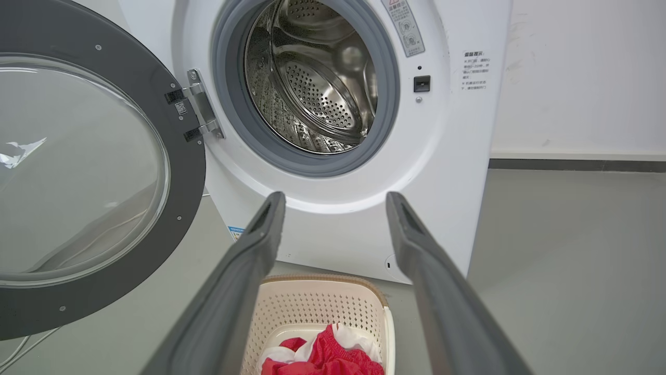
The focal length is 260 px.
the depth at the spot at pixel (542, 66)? Looking through the camera, the spot at pixel (542, 66) is about 74.5 centimeters away.
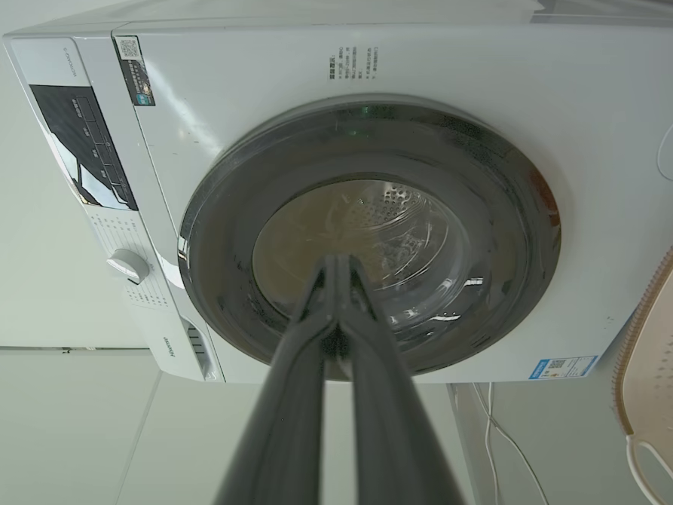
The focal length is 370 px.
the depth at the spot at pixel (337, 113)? Looking through the camera, the spot at pixel (337, 113) is about 34.5 centimeters away.
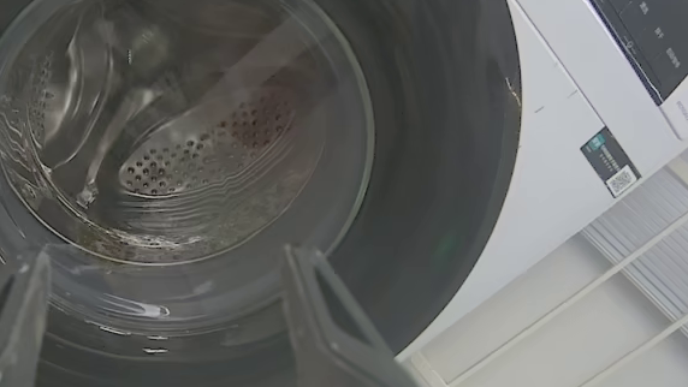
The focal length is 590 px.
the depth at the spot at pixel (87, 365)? Looking through the camera, the spot at pixel (87, 365) is about 46.1 centimeters away.
